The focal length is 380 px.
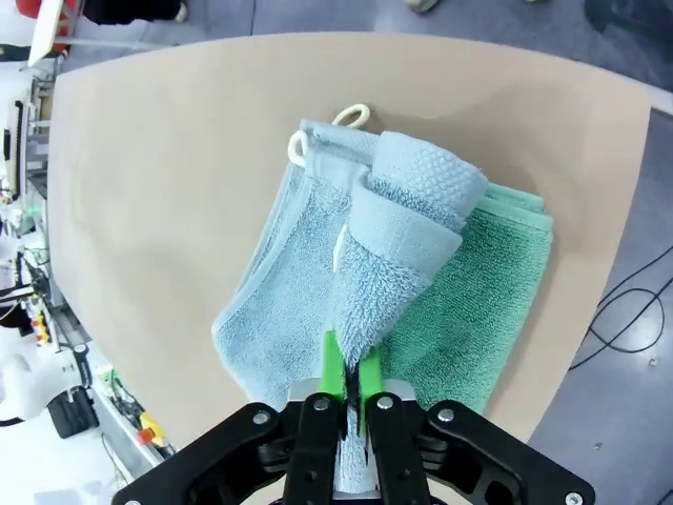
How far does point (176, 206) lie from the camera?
414 millimetres

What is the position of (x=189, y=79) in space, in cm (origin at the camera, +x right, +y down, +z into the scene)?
(-16.6, -20.2, 37.0)

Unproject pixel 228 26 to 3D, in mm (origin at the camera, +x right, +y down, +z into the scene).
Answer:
(-541, -1151, 1579)

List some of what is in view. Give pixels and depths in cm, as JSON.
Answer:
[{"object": "pale blue-grey towel", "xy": [348, 284], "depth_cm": 13.3}]

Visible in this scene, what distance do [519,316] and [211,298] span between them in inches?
12.41

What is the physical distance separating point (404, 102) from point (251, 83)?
0.510ft

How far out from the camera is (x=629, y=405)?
863mm

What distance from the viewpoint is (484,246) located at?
0.636ft

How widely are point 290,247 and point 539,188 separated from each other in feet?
0.524

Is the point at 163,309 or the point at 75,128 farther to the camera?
the point at 75,128

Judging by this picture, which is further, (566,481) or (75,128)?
(75,128)

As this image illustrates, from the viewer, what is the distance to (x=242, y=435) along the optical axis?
0.299 feet

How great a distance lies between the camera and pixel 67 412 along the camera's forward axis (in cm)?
231.5

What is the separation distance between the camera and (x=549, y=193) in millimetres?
195

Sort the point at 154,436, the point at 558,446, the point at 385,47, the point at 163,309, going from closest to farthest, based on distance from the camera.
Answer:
the point at 385,47
the point at 163,309
the point at 154,436
the point at 558,446

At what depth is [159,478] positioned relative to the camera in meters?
0.074

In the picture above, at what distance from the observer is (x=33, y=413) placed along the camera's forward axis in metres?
0.718

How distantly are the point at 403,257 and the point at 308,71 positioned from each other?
8.57 inches
